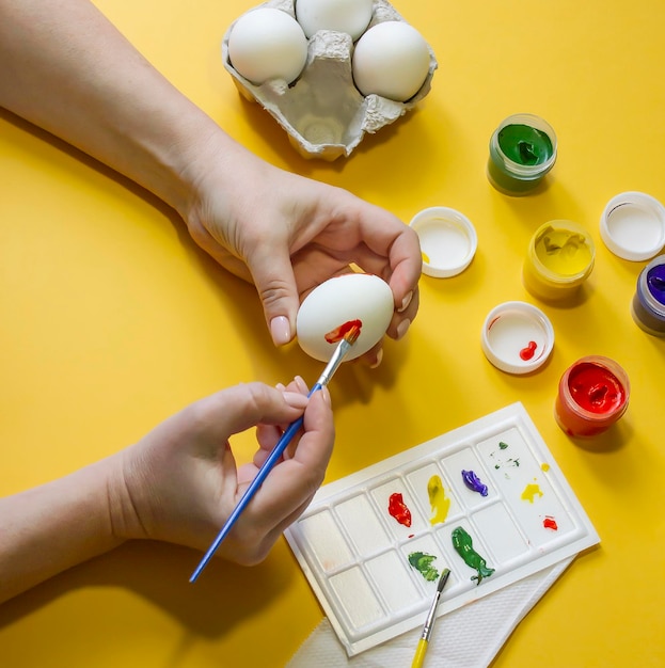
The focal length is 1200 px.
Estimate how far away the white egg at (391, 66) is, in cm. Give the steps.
Opposite edges: (391, 21), (391, 100)
Physical size ≈ 4.1 cm
Apparent size = 100 - 21 = 79 px
Distance from the camera = focal length * physical size / apparent size = 1200 * 4.1 / 79 = 62.3 cm
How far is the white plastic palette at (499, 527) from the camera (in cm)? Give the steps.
Opposite edges: (310, 584), (561, 470)
Physical size ≈ 13.4 cm
Apparent size = sqrt((561 - 310)^2 + (584 - 470)^2) = 276 px
Distance from the camera = focal length * physical size / apparent size = 1200 * 13.4 / 276 = 58.3 cm
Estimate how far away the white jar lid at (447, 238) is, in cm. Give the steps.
Opposite edges: (443, 206), (443, 278)
Physical size ≈ 3.8 cm
Apparent size = 278 - 206 = 72 px
Distance from the camera = focal length * physical size / apparent size = 1200 * 3.8 / 72 = 63.3 cm
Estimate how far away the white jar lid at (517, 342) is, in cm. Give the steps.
Opposite edges: (518, 301), (518, 375)
Physical size ≈ 3.8 cm
Apparent size = 375 - 301 = 74 px
Distance from the camera = focal length * physical size / apparent size = 1200 * 3.8 / 74 = 61.6 cm
